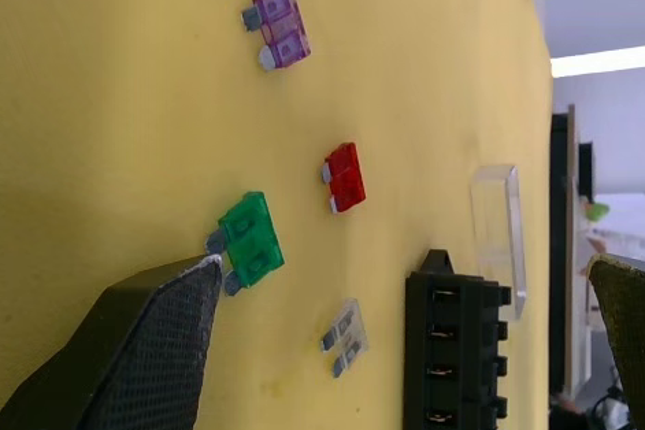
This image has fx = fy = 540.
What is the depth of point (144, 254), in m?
0.096
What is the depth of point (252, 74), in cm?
12.7
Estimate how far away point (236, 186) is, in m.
0.120
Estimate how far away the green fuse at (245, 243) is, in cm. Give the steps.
True size ≈ 1.8 cm
Edges: (229, 208), (261, 278)
Size in pixels = sqrt((261 - 229)^2 + (278 - 208)^2) = 77 px
Distance from the camera = focal length * true size / size in pixels = 540 * 1.8 / 77 = 12.6 cm
